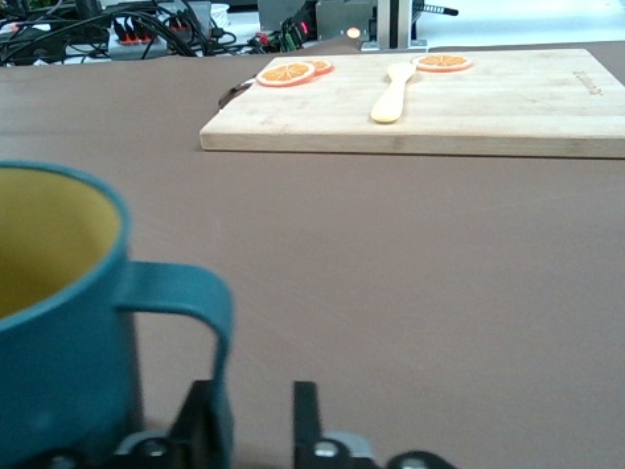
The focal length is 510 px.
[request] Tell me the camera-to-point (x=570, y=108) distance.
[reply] 0.389 m.
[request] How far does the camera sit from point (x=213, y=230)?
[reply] 0.303 m.
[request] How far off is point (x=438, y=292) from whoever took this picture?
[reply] 0.242 m.
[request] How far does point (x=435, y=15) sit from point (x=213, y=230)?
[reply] 0.734 m.
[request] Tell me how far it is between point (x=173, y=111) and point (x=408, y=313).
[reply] 0.362 m.
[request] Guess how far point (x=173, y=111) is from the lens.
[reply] 0.502 m.
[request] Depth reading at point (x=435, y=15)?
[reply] 0.878 m.
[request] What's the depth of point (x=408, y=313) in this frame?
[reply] 0.230 m.
